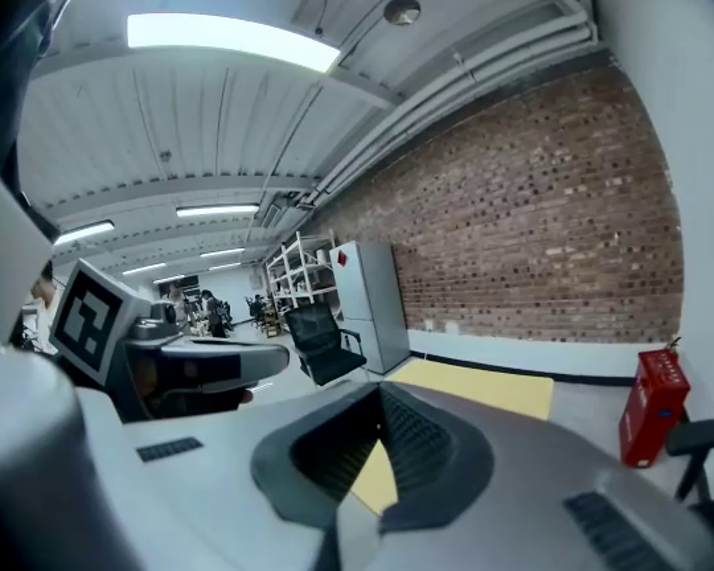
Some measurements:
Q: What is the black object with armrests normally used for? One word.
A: Sitting
Q: Distance between pixel 335,101 and the point located at 485,386 please
Answer in cm.
A: Approximately 241 centimetres.
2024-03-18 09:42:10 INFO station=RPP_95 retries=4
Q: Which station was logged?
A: RPP_95
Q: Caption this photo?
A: A wide-angle view from a gripper shows a large indoor workspace with a brick wall.
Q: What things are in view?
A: Office chair, cabinet, shelves, brick wall, red box, ceiling lights
